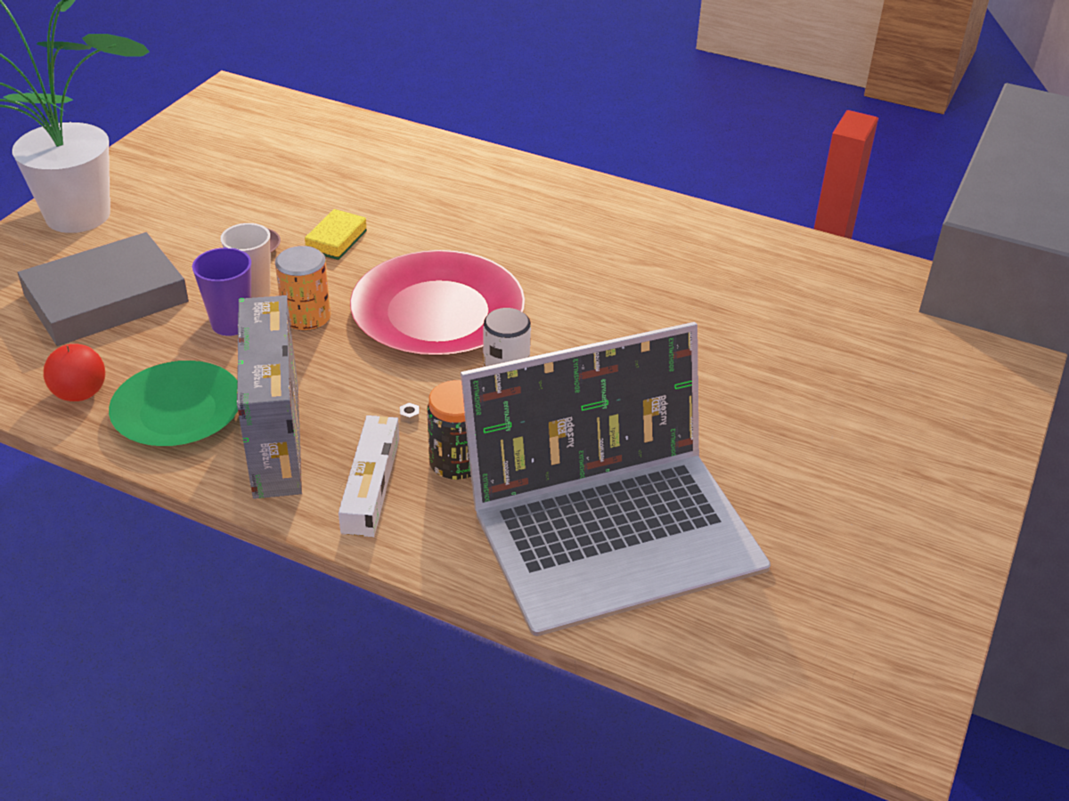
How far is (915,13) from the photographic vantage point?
4176mm

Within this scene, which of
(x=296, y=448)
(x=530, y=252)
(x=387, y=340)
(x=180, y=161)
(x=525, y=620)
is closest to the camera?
(x=525, y=620)

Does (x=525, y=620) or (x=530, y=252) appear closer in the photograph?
(x=525, y=620)

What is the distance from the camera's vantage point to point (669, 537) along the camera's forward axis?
1.64 meters

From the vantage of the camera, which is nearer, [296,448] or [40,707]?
[296,448]

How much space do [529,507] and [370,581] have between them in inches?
8.91

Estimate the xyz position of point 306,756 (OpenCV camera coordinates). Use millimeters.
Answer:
(-425, 664, 2402)

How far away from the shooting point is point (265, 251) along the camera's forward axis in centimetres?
195.0

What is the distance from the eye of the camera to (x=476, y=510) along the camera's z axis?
166.3 centimetres

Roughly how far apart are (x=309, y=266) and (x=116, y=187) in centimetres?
56.0

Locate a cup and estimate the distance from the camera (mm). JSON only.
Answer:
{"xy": [257, 251], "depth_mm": 1936}

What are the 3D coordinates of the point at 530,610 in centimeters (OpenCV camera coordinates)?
(-0.5, 25.0, 154.0)

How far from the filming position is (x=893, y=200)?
12.865 ft

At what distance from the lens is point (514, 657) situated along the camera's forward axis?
2587mm

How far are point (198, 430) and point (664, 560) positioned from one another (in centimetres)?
66.4

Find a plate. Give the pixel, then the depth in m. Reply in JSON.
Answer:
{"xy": [175, 403], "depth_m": 1.816}

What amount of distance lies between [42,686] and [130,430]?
3.268 feet

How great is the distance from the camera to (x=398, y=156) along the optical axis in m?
2.35

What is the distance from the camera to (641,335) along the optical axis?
1642 millimetres
